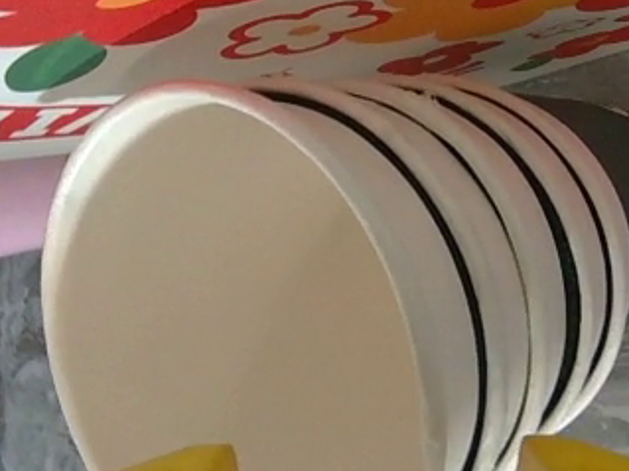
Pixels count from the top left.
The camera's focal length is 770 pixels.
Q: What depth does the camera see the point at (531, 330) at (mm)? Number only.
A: 124
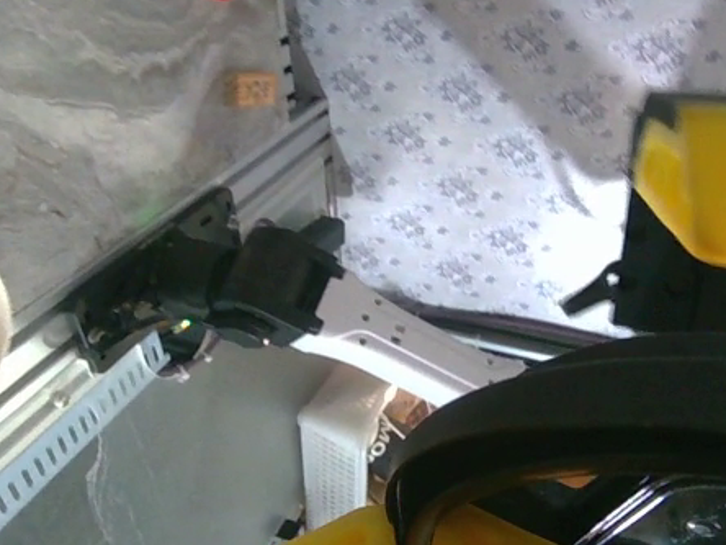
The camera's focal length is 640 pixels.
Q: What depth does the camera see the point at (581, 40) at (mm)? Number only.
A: 618
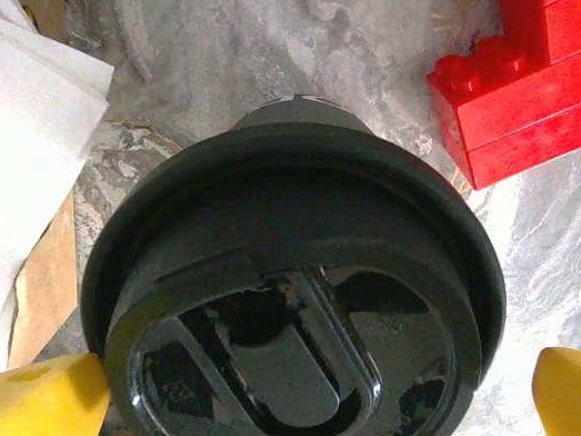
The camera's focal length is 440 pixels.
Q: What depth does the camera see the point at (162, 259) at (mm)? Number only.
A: 73
